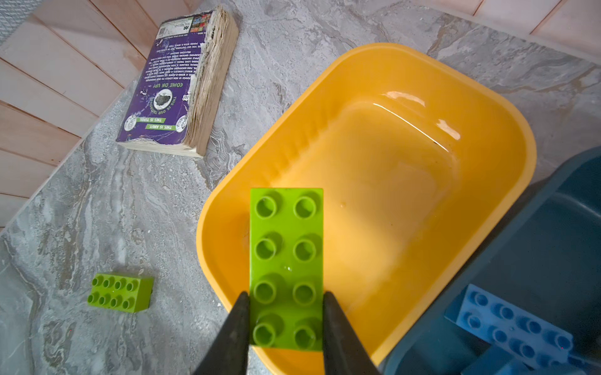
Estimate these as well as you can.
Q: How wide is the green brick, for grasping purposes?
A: Approximately 1.2 in
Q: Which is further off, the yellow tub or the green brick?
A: The yellow tub
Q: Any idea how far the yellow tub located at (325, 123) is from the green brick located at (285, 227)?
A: Approximately 6.8 in
